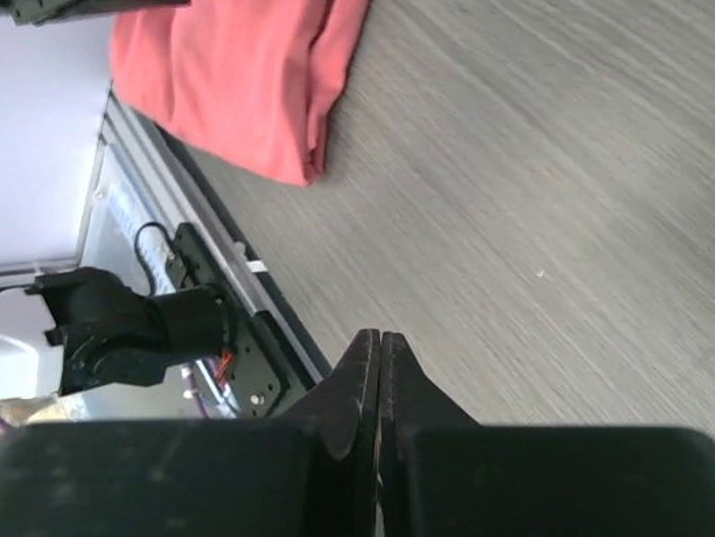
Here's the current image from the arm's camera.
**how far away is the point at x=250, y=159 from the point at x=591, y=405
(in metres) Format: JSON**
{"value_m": 0.267}

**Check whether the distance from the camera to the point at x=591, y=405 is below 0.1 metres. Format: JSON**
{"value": false}

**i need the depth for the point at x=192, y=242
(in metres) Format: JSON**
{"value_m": 0.511}

